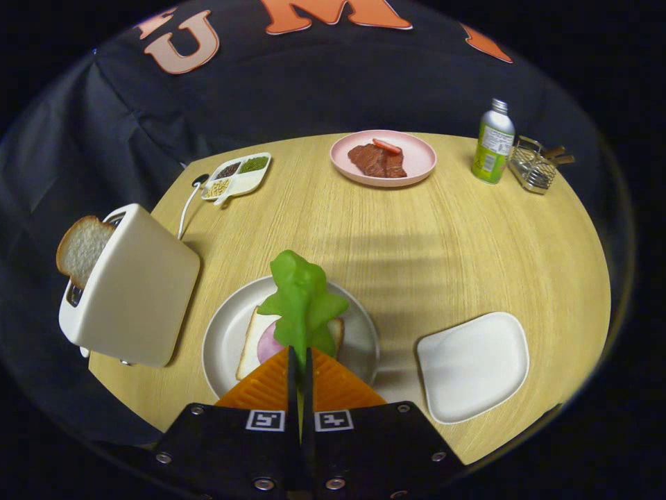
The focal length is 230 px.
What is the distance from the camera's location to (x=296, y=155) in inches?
19.20

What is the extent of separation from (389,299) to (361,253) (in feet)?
0.269

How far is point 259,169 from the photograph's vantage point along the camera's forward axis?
0.453m

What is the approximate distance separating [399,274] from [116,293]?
0.336 m

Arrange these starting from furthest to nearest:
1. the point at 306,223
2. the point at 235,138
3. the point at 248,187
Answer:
the point at 235,138, the point at 248,187, the point at 306,223

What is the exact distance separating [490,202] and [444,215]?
0.358ft

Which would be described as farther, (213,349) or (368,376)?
(213,349)

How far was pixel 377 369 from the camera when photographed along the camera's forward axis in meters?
0.212

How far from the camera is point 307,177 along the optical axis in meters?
0.423

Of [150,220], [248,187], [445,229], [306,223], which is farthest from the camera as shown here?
[248,187]

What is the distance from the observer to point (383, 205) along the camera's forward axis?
1.137 feet

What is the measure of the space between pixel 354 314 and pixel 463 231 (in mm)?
211

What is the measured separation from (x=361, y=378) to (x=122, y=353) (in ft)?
0.897

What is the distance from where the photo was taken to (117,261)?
16.1 cm

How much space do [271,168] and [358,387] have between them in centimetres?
49.9

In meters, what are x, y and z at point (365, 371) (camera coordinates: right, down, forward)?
(0.037, 0.139, 0.197)

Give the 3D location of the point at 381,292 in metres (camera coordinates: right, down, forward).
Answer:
(0.059, 0.058, 0.268)

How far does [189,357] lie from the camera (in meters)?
0.239

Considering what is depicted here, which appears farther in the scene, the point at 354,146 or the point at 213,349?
the point at 354,146

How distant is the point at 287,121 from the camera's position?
0.595 m

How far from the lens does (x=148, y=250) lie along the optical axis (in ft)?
0.683

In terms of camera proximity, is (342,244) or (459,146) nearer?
(342,244)

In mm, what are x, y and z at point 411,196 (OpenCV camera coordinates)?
(131, -101, 349)
